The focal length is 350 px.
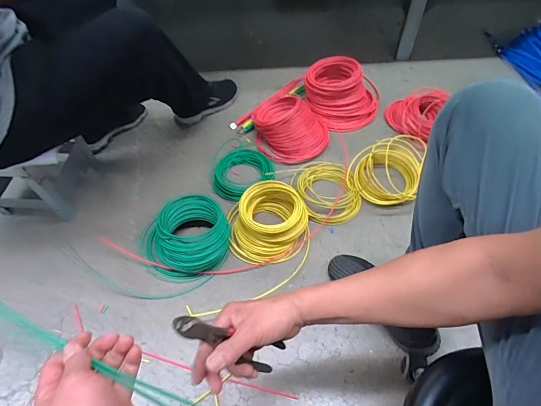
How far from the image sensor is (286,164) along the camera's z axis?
1074 millimetres

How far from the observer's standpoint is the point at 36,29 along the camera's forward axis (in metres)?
0.79

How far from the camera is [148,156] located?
111.1 centimetres

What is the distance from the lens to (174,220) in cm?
88.0

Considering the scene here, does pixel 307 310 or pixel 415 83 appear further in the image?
pixel 415 83

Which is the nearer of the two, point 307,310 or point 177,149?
point 307,310

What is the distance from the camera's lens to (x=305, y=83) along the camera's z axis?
1191mm

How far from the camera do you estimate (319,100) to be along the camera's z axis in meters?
1.15

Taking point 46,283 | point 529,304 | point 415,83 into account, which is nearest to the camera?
point 529,304

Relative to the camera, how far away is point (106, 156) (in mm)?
1107

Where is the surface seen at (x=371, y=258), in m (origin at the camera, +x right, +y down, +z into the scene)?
(0.249, 0.136, 0.858)

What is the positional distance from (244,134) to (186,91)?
23.8 centimetres

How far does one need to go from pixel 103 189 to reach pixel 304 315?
32.74 inches

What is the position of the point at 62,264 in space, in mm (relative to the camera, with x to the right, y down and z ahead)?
(-541, 160, 903)

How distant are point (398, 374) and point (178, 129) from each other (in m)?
0.95

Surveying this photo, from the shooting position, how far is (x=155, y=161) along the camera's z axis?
3.605 ft

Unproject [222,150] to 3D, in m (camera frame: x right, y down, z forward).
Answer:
(-0.149, -0.163, 1.089)

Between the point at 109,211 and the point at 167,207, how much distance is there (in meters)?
0.23

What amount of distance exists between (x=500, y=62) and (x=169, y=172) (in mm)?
1350

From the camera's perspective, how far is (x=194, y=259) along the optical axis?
0.83 m

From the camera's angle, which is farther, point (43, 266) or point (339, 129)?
point (339, 129)

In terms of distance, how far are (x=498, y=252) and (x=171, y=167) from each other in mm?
920

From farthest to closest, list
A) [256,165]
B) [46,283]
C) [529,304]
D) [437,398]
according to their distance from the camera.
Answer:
[256,165], [46,283], [437,398], [529,304]
